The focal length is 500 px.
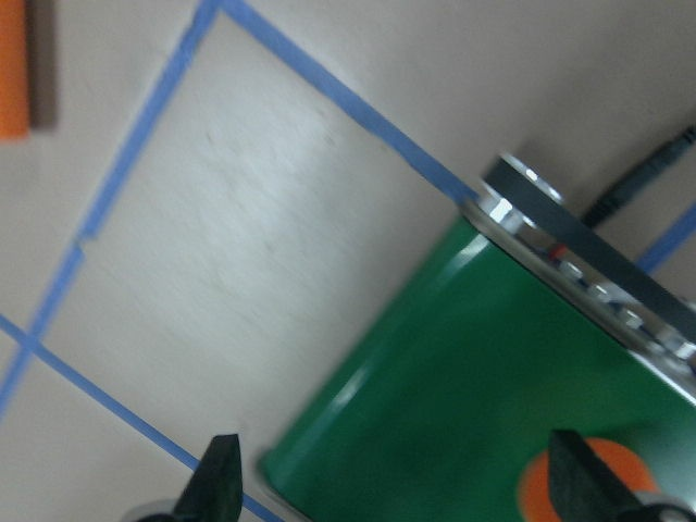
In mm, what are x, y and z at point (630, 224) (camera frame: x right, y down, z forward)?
(132, -18, 238)

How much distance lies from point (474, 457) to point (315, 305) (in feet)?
0.359

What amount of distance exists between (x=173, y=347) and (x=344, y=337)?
105mm

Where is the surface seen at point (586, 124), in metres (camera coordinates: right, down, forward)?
(0.107, -0.063, 0.228)

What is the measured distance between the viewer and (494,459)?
22.0cm

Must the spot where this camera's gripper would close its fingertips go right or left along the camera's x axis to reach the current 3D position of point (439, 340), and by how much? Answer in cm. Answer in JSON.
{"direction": "right", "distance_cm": 2.4}

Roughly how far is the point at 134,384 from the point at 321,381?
0.397ft

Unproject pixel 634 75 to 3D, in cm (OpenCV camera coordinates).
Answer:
(12.4, -8.2, 22.0)

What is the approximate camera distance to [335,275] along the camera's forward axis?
0.875 feet

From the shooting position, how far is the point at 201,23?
24.3cm

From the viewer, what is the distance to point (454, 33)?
0.226 meters

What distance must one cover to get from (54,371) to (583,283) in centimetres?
31.2

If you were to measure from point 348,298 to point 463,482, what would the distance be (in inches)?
4.09

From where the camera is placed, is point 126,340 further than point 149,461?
No

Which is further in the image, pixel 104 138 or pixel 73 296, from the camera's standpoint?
pixel 73 296

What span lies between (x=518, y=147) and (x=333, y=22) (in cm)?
10.3

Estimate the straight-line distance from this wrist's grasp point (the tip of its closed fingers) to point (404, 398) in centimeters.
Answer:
5.7

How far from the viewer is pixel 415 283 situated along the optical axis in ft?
0.675

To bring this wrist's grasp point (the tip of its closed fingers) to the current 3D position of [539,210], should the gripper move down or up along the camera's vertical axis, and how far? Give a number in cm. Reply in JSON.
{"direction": "up", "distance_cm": 7.7}

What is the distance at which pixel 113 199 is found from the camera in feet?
0.914

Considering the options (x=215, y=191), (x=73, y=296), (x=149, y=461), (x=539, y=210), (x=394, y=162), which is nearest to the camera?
(x=539, y=210)

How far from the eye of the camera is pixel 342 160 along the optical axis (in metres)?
0.250

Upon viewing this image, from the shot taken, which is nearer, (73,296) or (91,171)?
(91,171)

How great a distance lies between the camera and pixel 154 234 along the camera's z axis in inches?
11.05

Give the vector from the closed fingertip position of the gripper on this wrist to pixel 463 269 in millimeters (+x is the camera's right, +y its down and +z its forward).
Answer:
(31, -55, 35)

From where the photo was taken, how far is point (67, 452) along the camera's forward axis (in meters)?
0.340

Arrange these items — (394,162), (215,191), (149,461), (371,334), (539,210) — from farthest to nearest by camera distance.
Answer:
(149,461) → (215,191) → (394,162) → (371,334) → (539,210)
